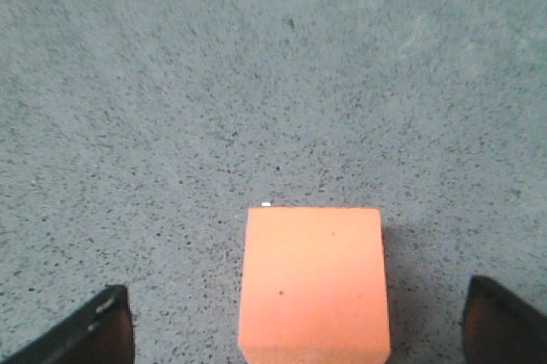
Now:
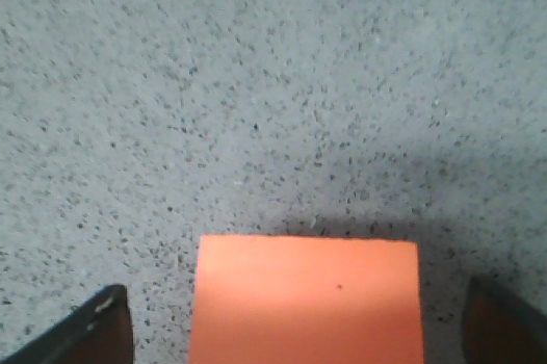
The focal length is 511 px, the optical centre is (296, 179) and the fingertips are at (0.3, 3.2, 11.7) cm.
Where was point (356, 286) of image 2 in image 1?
[343, 233]
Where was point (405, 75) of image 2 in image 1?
[379, 133]
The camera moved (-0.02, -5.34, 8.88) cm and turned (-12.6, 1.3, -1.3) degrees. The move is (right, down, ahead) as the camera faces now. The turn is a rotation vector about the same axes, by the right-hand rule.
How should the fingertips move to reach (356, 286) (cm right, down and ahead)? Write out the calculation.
Same point in image 1: (343, 233)
Lens distortion: small
Corrected for the turn = (343, 233) rotated by (12.6, -1.3, 1.3) degrees = (331, 121)
Shift in y = 121 - 286 = -165 px
Pixels from centre = 121 - 179 = -58 px
Depth = (focal length * move down - pixels from centre * move ahead) / shift = (511 * (-5.34) - (-58) * 8.88) / (-165) = (-2728.74 - (-515.04)) / (-165) = -2213.7 / (-165) = 13.4 cm
Right of the camera = (x - centre x) * depth / focal length = (356 - 296) * 13.4 / 511 = 1.6 cm
Down from the camera = (y - centre y) * depth / focal length = (286 - 179) * 13.4 / 511 = 2.8 cm
Offset = (right, down, depth) - fingertips = (1.6, 2.8, 13.4) - (0.3, 3.2, 11.7) = (1.3, -0.4, 1.7) cm
If I closed now, would that point be between the fingertips? no
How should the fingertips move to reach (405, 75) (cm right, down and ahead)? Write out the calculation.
Same point in image 1: (379, 133)
Lens distortion: small
Corrected for the turn = (379, 133) rotated by (12.6, -1.3, 1.3) degrees = (373, 18)
Shift in y = 18 - 75 = -57 px
Pixels from centre = 18 - 179 = -161 px
Depth = (focal length * move down - pixels from centre * move ahead) / shift = (511 * (-5.34) - (-161) * 8.88) / (-57) = (-2728.74 - (-1429.68)) / (-57) = -1299.06 / (-57) = 22.8 cm
Right of the camera = (x - centre x) * depth / focal length = (405 - 296) * 22.8 / 511 = 4.9 cm
Down from the camera = (y - centre y) * depth / focal length = (75 - 179) * 22.8 / 511 = -4.6 cm
Offset = (right, down, depth) - fingertips = (4.9, -4.6, 22.8) - (0.3, 3.2, 11.7) = (4.6, -7.8, 11.1) cm
If I closed now, would that point be between the fingertips? no
